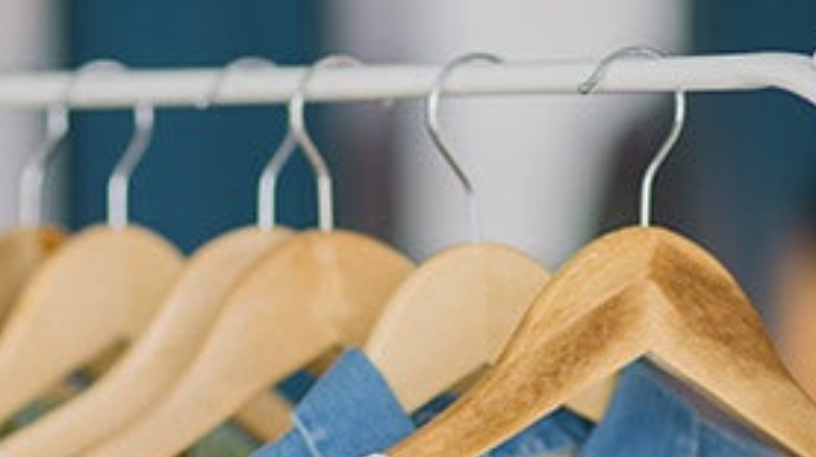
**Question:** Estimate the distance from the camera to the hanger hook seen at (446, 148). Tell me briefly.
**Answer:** Depth: 3.15 m.

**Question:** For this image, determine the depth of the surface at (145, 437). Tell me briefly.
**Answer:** Close to 3.26 m.

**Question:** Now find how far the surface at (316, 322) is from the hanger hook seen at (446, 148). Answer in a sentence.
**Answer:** My estimate is 0.23 m.

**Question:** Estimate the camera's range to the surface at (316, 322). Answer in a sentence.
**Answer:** The camera is 3.31 m from the surface at (316, 322).

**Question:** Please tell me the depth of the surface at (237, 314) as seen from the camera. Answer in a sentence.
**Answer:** I'd say 3.28 m.

